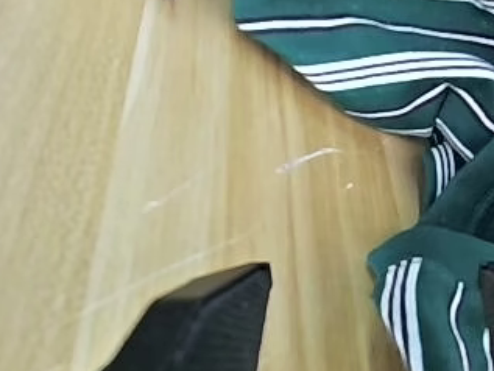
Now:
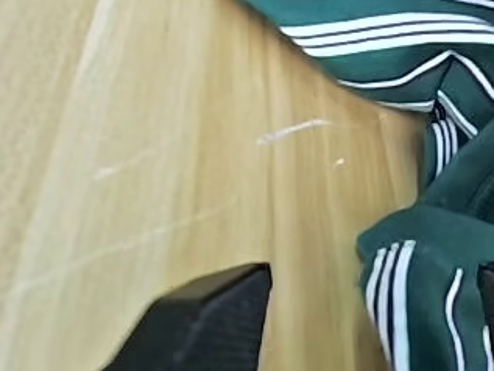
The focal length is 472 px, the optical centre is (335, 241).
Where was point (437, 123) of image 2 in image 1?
[435, 148]
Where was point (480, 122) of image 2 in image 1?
[476, 147]
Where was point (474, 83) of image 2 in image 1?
[469, 112]
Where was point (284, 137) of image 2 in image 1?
[299, 166]
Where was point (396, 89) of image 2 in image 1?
[398, 118]
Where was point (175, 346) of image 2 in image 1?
on the gripper
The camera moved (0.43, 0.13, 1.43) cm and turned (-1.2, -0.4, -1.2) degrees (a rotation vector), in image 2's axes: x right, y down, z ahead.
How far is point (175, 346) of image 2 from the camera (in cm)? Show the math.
Match in image 1: it moves with the camera, so can't triangulate
Depth ≈ 6.3 cm
